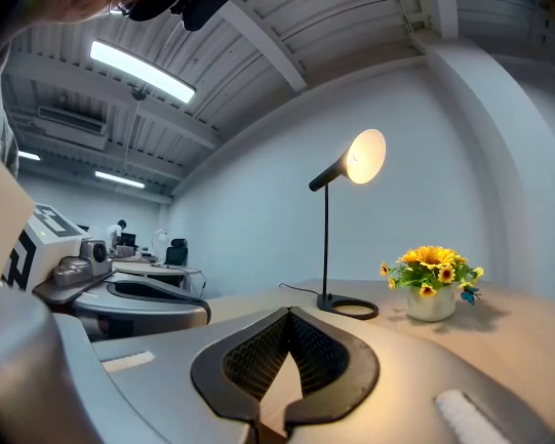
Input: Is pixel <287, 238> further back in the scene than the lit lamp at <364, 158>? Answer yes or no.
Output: Yes
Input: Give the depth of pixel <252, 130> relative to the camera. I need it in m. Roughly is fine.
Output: Roughly 2.06 m from the viewpoint.
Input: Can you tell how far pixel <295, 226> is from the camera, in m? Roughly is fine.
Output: Pixel <295, 226> sits about 1.33 m away.
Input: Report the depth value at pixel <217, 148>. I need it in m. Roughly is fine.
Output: Somewhere near 2.58 m.
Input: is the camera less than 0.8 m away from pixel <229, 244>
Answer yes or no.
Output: No
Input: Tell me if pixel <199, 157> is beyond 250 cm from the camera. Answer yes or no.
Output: Yes
